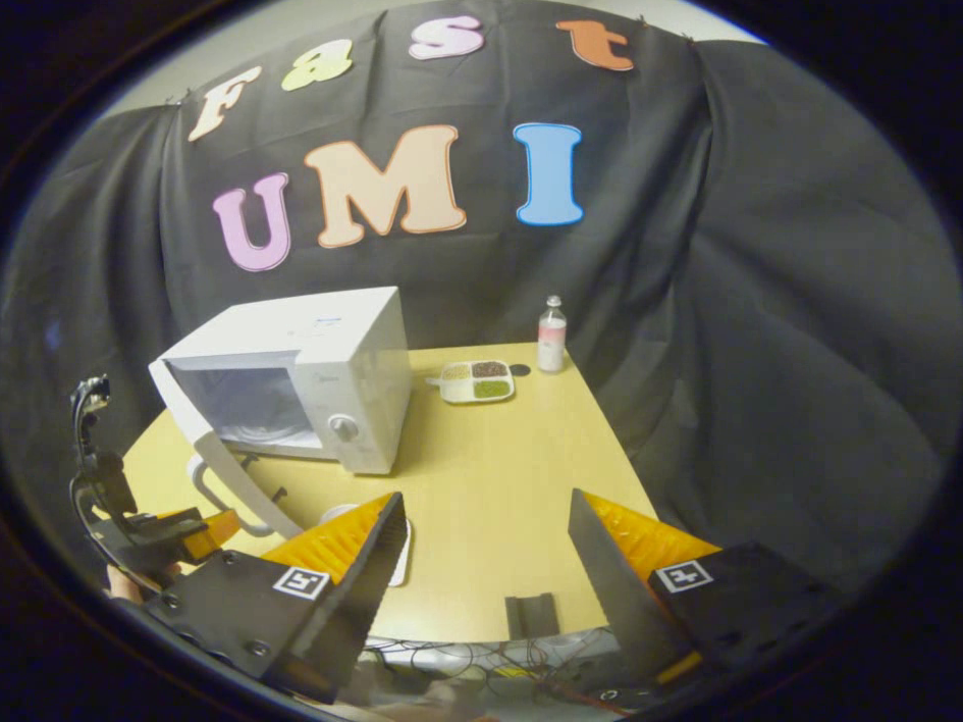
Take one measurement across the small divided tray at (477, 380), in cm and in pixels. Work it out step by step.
Physical size ≈ 17.9 cm
Opposite edges: (435, 384), (514, 380)
Size in pixels = √((514 - 435)² + (384 - 380)²) = 79 px
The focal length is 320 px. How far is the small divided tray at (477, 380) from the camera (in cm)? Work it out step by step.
Depth = focal length × physical size / size in pixels = 320 × 17.9 / 79 = 72.5 cm
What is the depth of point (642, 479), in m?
1.01
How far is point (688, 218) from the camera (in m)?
0.65
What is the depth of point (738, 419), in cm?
59.9
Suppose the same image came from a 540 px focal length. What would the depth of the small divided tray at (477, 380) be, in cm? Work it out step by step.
Depth = focal length × physical size / size in pixels = 540 × 17.9 / 79 = 122.4 cm
